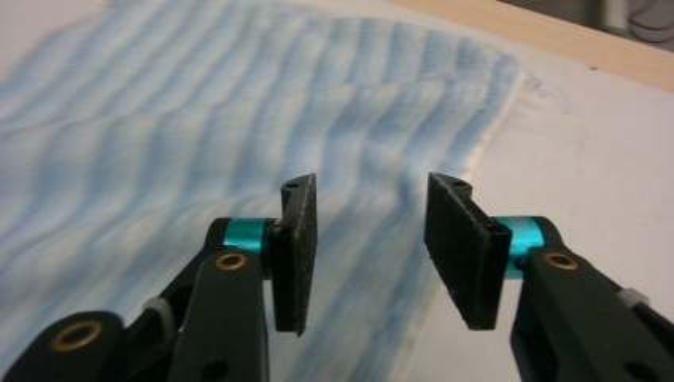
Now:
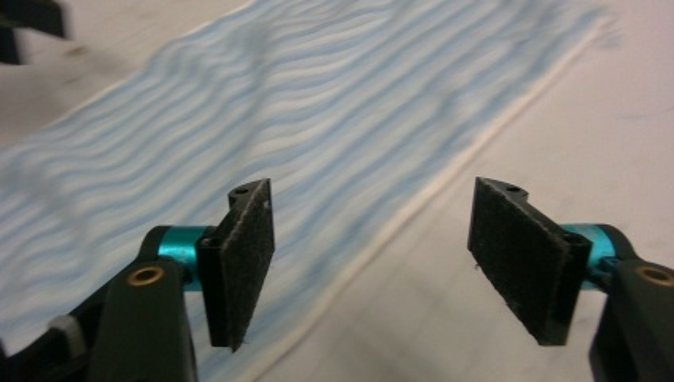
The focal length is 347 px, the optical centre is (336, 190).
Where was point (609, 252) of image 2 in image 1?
on the gripper
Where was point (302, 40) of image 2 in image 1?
[27, 197]
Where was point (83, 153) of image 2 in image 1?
out of view
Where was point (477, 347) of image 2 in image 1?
out of view
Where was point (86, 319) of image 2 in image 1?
on the gripper
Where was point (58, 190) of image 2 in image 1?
out of view
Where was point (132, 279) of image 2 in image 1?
on the gripper
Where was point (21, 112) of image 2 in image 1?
out of view
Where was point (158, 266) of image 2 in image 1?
on the gripper
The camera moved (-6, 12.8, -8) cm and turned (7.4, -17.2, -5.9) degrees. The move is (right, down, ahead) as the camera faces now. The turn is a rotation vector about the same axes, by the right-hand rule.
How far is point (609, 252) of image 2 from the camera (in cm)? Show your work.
In image 1: it moves with the camera, so can't triangulate
Estimated depth ≈ 6.8 cm
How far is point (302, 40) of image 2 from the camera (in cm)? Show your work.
In image 1: (27, 197)
Lens distortion: small
Without the rotation = (27, 197) rotated by (-7.4, 17.2, 5.9) degrees = (176, 215)
Disparity in y = 215 − 40 = 175 px
Pixels from centre = 215 − 190 = 25 px
Depth = (focal length × move down − pixels from centre × move ahead) / disparity = (347 × 12.8 − 25 × (-8)) / 175 = (4441.6 − (-200)) / 175 = 4641.6 / 175 = 26.5 cm
